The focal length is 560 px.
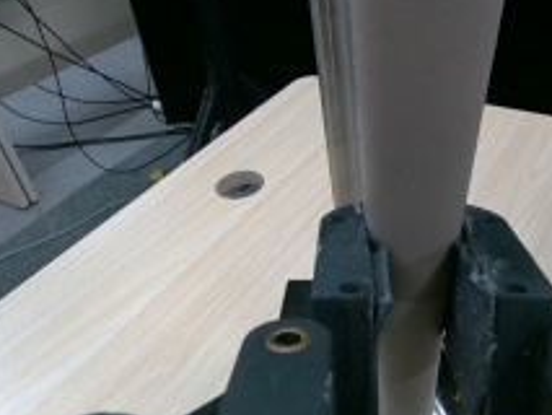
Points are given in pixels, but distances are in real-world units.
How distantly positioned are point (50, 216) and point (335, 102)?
1.603 meters

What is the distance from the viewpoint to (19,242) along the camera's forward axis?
5.326 feet

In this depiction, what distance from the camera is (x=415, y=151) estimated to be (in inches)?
3.01

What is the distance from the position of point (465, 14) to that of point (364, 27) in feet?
0.039

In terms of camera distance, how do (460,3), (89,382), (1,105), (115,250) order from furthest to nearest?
(1,105) → (115,250) → (89,382) → (460,3)

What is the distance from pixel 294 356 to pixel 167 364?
37.0cm

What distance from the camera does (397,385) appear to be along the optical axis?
4.39 inches

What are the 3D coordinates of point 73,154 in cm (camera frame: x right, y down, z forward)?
(-65.2, -17.5, 197.2)

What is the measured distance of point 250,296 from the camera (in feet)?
1.510

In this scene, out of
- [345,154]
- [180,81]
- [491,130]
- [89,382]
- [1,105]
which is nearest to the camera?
[345,154]

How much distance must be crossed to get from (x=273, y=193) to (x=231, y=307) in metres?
0.154

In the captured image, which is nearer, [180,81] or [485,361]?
[485,361]

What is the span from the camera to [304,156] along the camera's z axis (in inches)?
24.43

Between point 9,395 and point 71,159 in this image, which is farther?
point 71,159

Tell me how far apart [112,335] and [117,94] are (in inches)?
77.48

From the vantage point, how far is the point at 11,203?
70.29 inches

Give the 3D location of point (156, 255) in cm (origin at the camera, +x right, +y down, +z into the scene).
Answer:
(-10.3, 4.3, 52.0)

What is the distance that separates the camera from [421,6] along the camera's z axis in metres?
0.062

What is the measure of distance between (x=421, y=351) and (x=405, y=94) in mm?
55

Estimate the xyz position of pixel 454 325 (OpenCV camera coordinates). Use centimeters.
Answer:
(3.1, 2.0, 9.2)

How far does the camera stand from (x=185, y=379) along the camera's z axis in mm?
403

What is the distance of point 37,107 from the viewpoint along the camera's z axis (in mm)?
2234

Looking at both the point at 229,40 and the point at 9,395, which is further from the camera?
the point at 229,40
